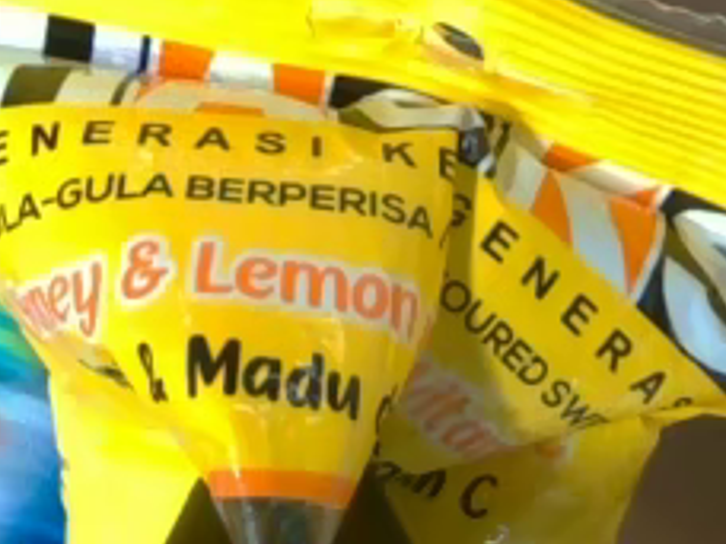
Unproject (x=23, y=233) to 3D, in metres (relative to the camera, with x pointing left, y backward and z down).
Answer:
(0.029, -0.086, -0.003)

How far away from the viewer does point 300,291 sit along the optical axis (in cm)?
8.2

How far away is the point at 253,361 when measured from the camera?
0.260 feet

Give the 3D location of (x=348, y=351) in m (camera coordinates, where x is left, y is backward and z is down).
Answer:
(0.001, -0.081, 0.006)

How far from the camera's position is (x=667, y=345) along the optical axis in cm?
9.8

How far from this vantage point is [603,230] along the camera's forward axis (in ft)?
0.32

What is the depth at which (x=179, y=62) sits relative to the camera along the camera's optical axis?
92mm

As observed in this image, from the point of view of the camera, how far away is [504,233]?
95mm

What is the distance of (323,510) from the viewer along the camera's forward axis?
0.261 feet

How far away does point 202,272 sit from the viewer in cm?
8.2

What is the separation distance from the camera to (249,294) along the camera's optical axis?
0.266ft
